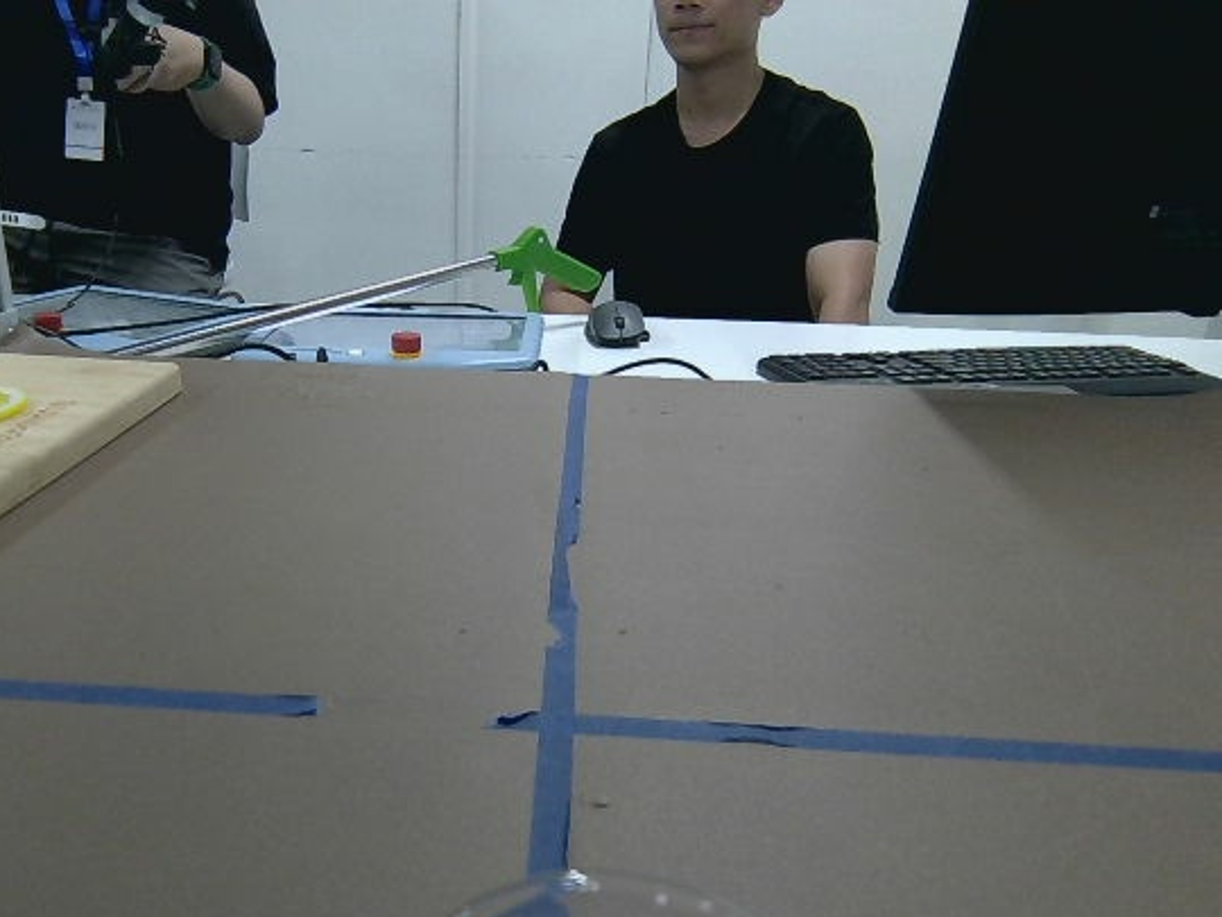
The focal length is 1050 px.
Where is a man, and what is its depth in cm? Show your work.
Position in the image: (720, 202)
Endpoints: (588, 153), (870, 164)
Apparent size = √((870 - 588)² + (164 - 153)²) = 282 px
Real size ≈ 43.9 cm
Depth = focal length × real size / apparent size = 1050 × 43.9 / 282 = 163.5 cm
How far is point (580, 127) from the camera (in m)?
2.375
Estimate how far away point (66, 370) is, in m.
0.589
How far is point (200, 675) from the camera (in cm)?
33.0
